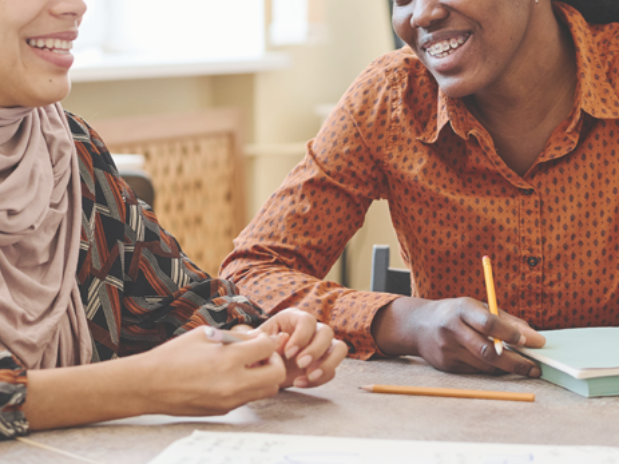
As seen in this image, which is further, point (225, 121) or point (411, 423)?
point (225, 121)

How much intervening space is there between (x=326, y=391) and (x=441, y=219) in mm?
449

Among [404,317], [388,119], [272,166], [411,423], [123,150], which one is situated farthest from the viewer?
[272,166]

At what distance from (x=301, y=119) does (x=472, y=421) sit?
10.5 feet

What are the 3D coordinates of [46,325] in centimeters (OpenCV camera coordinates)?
(-29, 10, 127)

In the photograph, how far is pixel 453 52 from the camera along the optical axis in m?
1.50

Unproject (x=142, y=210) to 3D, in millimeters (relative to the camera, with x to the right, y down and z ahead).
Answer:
(-217, -28, 1476)

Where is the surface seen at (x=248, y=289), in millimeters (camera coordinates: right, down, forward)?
(-80, 75, 1488)

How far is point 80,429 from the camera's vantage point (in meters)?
1.04

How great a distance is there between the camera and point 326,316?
1.42 meters

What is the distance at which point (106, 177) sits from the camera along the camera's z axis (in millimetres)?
1455

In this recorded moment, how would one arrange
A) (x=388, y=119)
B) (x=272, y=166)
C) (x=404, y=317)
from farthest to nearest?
(x=272, y=166) > (x=388, y=119) > (x=404, y=317)

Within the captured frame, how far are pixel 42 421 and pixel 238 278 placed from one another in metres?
0.52

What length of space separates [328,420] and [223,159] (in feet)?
9.28

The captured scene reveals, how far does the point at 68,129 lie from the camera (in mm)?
1457

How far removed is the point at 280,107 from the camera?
4043 mm

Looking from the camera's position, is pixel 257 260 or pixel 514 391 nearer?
pixel 514 391

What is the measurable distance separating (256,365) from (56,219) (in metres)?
0.36

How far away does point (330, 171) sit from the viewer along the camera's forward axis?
5.26 feet

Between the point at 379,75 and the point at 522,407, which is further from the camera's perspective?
the point at 379,75

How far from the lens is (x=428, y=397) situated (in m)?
1.15

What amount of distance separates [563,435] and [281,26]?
9.92ft

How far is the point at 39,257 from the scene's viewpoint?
4.31 ft
